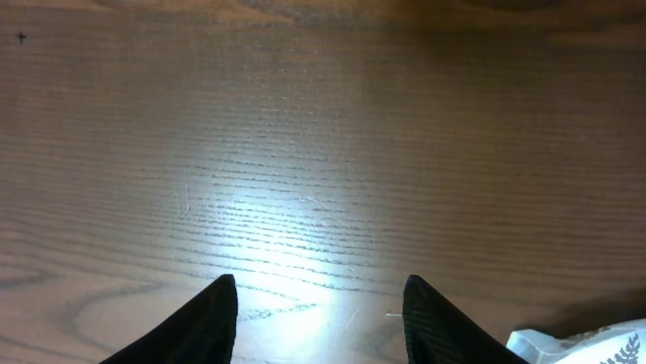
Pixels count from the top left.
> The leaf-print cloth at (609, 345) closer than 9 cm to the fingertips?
no
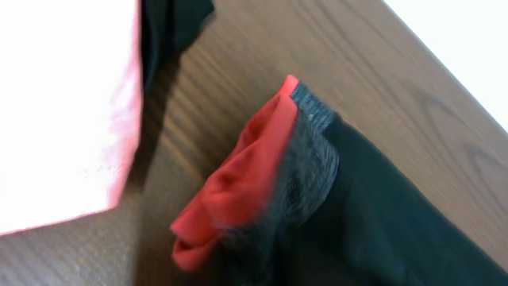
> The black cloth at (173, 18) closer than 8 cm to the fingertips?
no
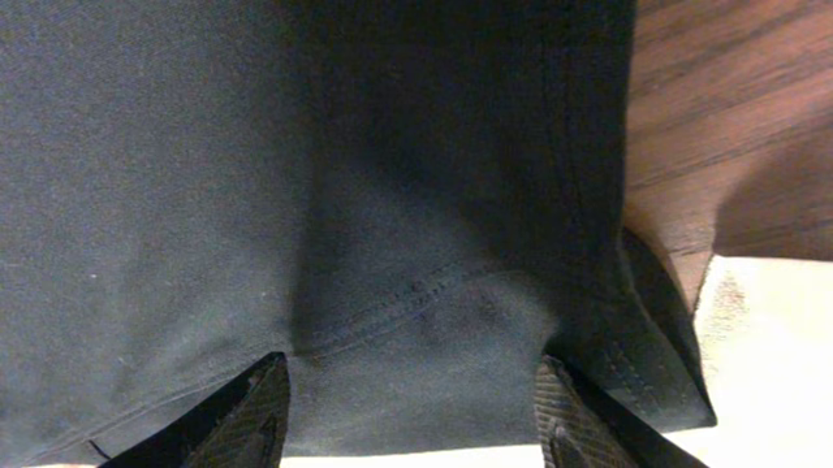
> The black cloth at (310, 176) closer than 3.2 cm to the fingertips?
no
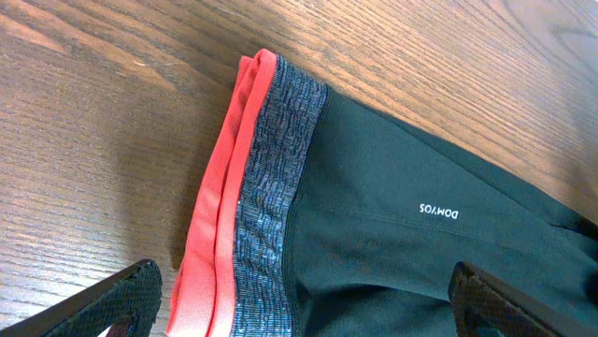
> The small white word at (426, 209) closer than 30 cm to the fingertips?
yes
